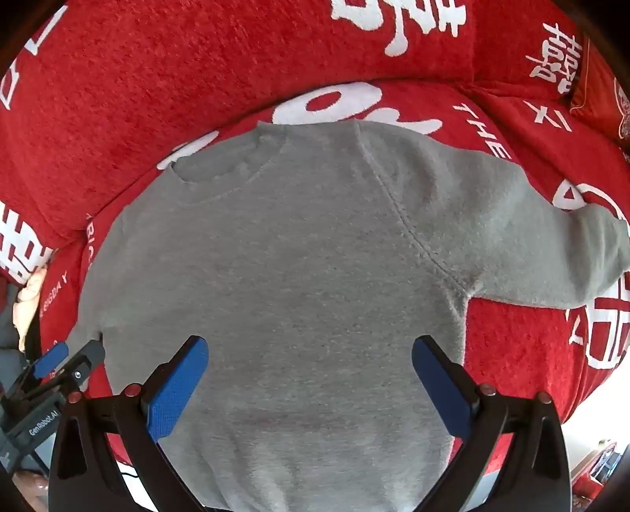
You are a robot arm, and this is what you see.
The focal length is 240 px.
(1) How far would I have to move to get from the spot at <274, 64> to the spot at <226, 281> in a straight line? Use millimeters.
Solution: 221 millimeters
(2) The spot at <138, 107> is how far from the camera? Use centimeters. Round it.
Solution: 17 centimeters
